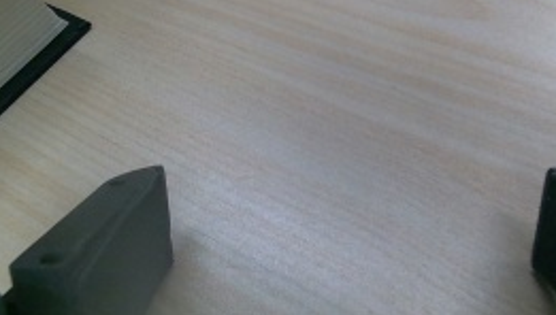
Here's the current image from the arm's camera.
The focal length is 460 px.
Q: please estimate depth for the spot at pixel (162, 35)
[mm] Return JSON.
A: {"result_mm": 138}
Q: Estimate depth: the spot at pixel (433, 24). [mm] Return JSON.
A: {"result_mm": 134}
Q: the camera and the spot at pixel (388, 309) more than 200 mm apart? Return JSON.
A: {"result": false}
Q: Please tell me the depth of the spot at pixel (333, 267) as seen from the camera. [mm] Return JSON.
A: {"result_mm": 101}
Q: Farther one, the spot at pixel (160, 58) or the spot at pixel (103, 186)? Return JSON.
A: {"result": "spot at pixel (160, 58)"}
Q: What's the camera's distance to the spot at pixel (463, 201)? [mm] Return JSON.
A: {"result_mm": 106}
